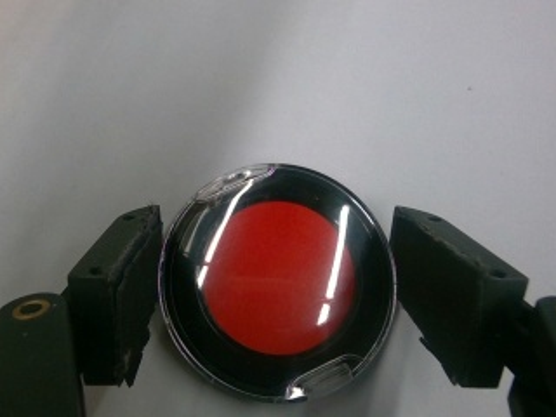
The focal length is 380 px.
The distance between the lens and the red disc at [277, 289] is 8.6 cm.
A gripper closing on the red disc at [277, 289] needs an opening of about 3.4 cm.
